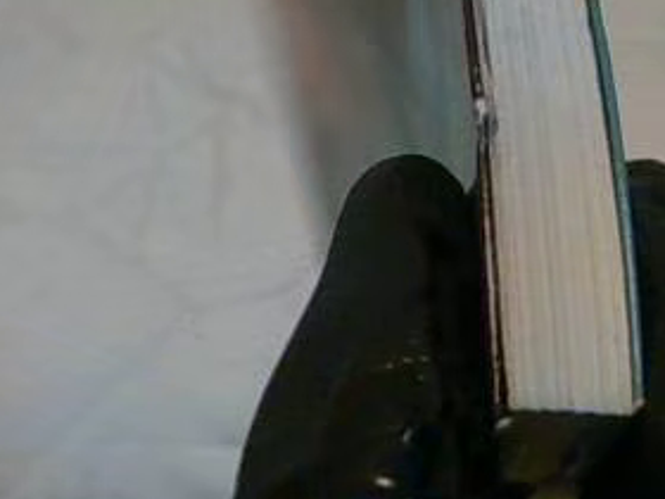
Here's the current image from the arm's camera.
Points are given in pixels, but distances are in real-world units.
Input: I'm wondering how far pixel (x=556, y=222) is from pixel (x=27, y=191).
Output: around 42.1 cm
Input: Is pixel (x=86, y=407) at a shallower depth than pixel (x=556, y=222)? True or false?
Output: false
Input: Tell me how far into the scene pixel (x=340, y=291) sits, measured from the camera.
Output: around 7.1 cm
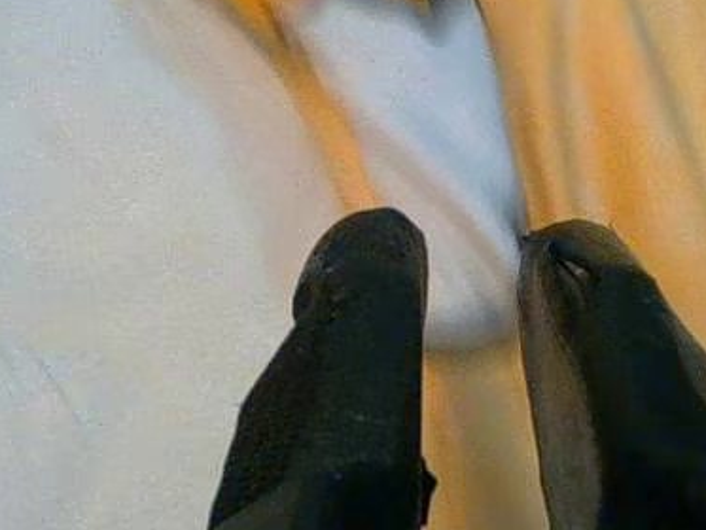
Input: I'm wondering how far pixel (x=349, y=457) is from pixel (x=370, y=390).
Output: around 0.7 cm
Input: Is pixel (x=576, y=271) at a shallower depth than pixel (x=462, y=59)? True or false?
Output: true
Input: Tell me how far into the scene pixel (x=349, y=457) sits, measured from the camera.
Output: around 6.2 cm
